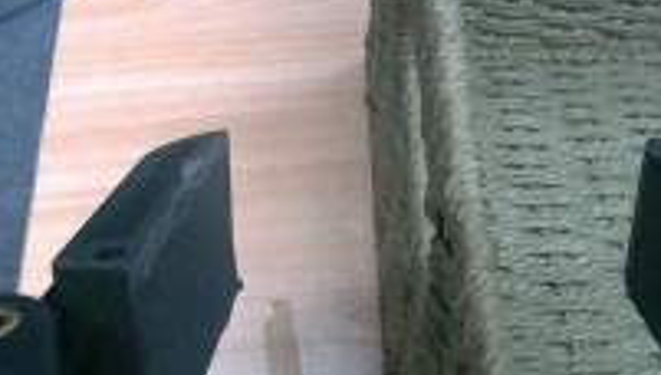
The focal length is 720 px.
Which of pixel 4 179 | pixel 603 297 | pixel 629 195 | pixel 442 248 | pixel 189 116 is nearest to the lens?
pixel 442 248

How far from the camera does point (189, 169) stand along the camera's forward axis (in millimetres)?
93

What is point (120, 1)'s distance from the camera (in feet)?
1.063

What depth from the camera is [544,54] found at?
0.302 meters

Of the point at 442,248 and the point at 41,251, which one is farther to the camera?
the point at 41,251

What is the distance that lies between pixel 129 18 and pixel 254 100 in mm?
76

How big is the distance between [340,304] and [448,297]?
0.385 feet

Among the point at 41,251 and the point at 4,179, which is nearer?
the point at 41,251

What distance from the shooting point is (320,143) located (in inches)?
10.74

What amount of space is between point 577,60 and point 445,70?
0.630 ft

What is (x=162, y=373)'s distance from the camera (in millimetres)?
80

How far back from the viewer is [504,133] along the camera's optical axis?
0.898 feet

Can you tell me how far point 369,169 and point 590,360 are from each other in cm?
10.1

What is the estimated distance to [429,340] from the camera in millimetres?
133

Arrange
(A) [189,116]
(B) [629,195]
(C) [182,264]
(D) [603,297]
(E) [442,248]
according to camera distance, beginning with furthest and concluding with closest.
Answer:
(A) [189,116]
(B) [629,195]
(D) [603,297]
(E) [442,248]
(C) [182,264]

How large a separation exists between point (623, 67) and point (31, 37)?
118.4 cm

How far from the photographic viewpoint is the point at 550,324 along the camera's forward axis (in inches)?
8.79

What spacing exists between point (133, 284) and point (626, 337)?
0.622ft

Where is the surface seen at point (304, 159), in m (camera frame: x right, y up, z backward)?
(-0.009, 0.011, -0.268)

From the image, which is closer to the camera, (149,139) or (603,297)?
(603,297)

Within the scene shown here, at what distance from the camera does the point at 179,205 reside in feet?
0.283

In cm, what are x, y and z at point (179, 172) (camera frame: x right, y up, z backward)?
(-1.9, 0.2, -9.3)

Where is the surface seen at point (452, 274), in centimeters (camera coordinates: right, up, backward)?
(1.9, -1.3, -11.0)
